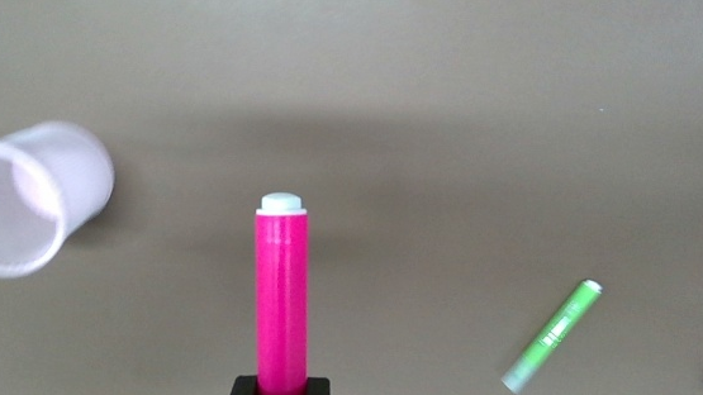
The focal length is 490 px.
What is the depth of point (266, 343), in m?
0.146
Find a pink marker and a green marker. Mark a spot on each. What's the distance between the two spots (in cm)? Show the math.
Pink marker: pixel (280, 218), depth: about 14.0 cm
Green marker: pixel (588, 291), depth: about 44.5 cm
Difference across the image: about 27.0 cm
Depth difference = 44.5 - 14.0 = 30.5 cm
Total distance = sqrt(difference across the image^2 + depth difference^2) = sqrt(27.0^2 + 30.5^2) = 40.7 cm
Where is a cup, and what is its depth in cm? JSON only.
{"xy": [1, 201], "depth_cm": 38.0}
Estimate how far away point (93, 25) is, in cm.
36.4
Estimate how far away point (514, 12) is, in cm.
36.8
